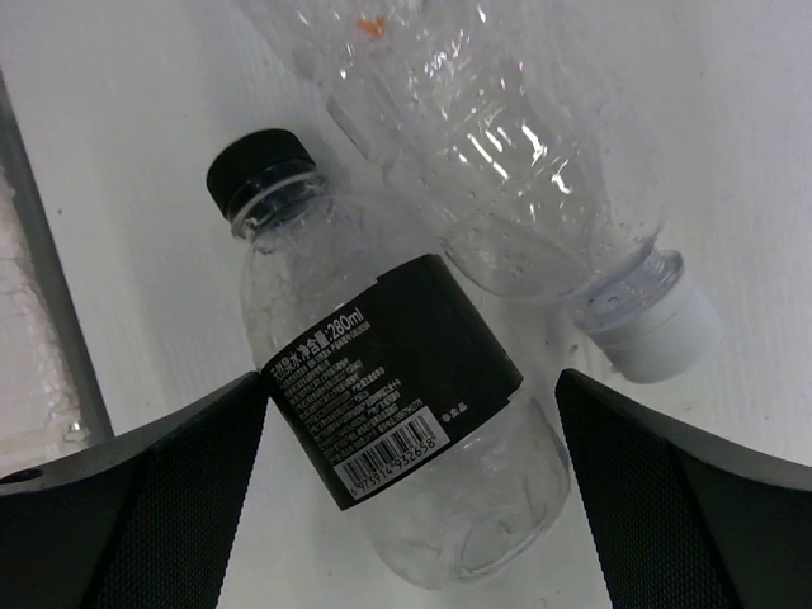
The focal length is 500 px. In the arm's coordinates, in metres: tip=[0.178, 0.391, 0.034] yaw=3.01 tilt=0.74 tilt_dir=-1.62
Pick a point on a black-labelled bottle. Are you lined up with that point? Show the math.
Black-labelled bottle: at (400, 406)
Spot straight below the gripper: (411, 372)
Offset right in the image ≈ 0.000 m
Offset up in the image ≈ 0.001 m
Image right, in the arm's axes = (cos(yaw), sin(yaw)) = (cos(3.01), sin(3.01)) = (-0.991, 0.131)
Image up, in the arm's axes = (-sin(yaw), cos(yaw)) = (-0.131, -0.991)
Move = offset right × image right + offset up × image up = 0.000 × (-0.991, 0.131) + 0.001 × (-0.131, -0.991) = (0.000, -0.001) m
Goal = tip + move = (0.178, 0.391) + (0.000, -0.001) = (0.178, 0.390) m
Distance to move = √(0.000² + (-0.001)²) = 0.001 m
Lined up (within 0.02 m)? 0.001 < 0.02, so yes
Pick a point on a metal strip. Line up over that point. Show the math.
Metal strip: at (45, 267)
Spot straight below the gripper: (411, 372)
Offset right in the image ≈ -0.136 m
Offset up in the image ≈ 0.030 m
Image right, in the arm's axes = (cos(yaw), sin(yaw)) = (cos(3.01), sin(3.01)) = (-0.991, 0.131)
Image up, in the arm's axes = (-sin(yaw), cos(yaw)) = (-0.131, -0.991)
Move = offset right × image right + offset up × image up = -0.136 × (-0.991, 0.131) + 0.030 × (-0.131, -0.991) = (0.131, -0.048) m
Goal = tip + move = (0.178, 0.391) + (0.131, -0.048) = (0.309, 0.343) m
Distance to move = √(0.131² + (-0.048)²) = 0.140 m
Lined up before moving (within 0.02 m)? 0.140 ≥ 0.02, so no
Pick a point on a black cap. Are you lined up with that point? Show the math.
Black cap: at (261, 165)
Spot straight below the gripper: (411, 372)
Offset right in the image ≈ -0.041 m
Offset up in the image ≈ 0.061 m
Image right, in the arm's axes = (cos(yaw), sin(yaw)) = (cos(3.01), sin(3.01)) = (-0.991, 0.131)
Image up, in the arm's axes = (-sin(yaw), cos(yaw)) = (-0.131, -0.991)
Move = offset right × image right + offset up × image up = -0.041 × (-0.991, 0.131) + 0.061 × (-0.131, -0.991) = (0.033, -0.066) m
Goal = tip + move = (0.178, 0.391) + (0.033, -0.066) = (0.211, 0.325) m
Distance to move = √(0.033² + (-0.066)²) = 0.074 m
Lined up (within 0.02 m)? 0.074 ≥ 0.02, so no
